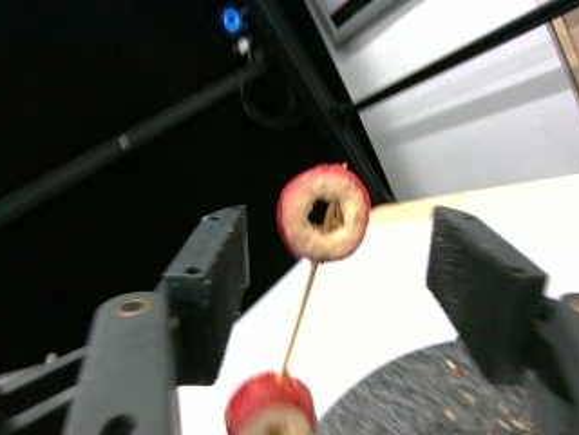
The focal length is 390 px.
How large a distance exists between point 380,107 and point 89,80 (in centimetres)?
123.6

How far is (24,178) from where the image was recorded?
4.042ft

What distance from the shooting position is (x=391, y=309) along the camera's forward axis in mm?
399

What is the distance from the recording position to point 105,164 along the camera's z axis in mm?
1298

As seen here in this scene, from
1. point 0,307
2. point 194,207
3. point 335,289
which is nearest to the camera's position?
point 335,289

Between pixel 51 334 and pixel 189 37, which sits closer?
pixel 51 334

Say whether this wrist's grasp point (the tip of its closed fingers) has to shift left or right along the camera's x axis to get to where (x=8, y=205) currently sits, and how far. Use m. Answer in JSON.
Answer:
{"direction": "left", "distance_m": 0.828}

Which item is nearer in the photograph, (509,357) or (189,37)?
(509,357)

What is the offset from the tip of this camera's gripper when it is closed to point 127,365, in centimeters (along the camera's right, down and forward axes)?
(-3.6, 1.4, -5.6)

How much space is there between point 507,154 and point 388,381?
1.563m

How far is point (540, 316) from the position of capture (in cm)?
7.0

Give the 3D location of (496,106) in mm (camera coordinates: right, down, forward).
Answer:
(812, -436, 1500)

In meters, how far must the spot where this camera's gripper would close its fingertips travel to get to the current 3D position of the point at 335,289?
0.413

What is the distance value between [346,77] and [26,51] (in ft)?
4.137

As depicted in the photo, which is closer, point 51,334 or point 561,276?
point 561,276

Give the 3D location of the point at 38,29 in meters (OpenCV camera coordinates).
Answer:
(-0.786, -0.589, 1.255)

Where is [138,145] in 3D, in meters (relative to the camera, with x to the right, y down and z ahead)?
(-0.514, -0.244, 1.360)

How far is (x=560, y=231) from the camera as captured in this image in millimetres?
345

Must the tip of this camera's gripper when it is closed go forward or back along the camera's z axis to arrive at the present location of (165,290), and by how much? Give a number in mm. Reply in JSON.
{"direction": "back", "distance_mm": 39}

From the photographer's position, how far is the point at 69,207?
127.9 cm

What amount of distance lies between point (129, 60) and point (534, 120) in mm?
1493

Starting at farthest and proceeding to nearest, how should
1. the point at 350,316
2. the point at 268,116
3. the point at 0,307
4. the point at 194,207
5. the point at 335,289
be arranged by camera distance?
1. the point at 268,116
2. the point at 194,207
3. the point at 0,307
4. the point at 335,289
5. the point at 350,316

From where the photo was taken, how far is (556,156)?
1443 millimetres

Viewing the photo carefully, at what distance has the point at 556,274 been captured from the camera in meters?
0.302

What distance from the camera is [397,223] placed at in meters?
0.578

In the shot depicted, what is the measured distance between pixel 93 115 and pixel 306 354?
1.231 meters

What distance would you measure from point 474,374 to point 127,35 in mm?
1527
